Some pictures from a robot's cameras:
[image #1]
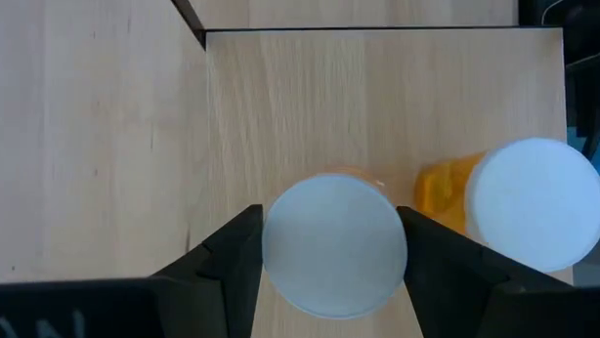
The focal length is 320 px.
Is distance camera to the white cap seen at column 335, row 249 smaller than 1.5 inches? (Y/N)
N
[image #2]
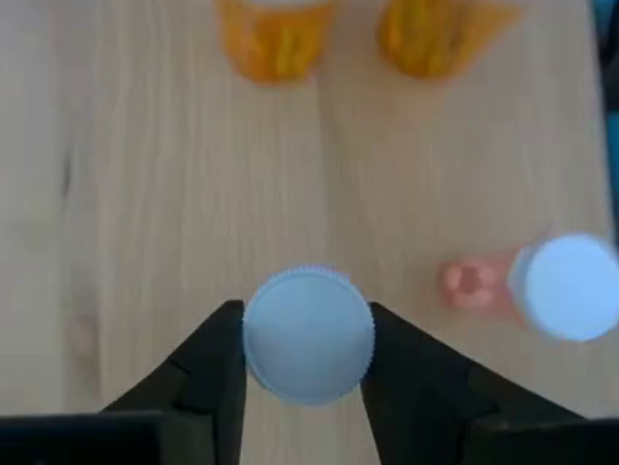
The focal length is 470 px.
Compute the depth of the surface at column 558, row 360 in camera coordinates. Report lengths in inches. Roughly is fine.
7
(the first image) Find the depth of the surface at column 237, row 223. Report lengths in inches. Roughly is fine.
4
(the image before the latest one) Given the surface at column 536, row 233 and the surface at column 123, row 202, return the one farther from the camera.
surface at column 123, row 202
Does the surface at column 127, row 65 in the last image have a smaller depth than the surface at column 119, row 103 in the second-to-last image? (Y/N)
Y
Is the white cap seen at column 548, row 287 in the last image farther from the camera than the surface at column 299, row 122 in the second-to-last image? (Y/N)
N
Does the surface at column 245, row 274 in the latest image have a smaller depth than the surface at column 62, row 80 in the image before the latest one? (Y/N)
Y
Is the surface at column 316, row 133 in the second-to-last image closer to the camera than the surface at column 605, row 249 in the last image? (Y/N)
N
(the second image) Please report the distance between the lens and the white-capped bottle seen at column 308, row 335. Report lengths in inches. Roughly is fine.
4
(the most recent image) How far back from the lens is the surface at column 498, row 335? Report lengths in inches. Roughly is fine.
7
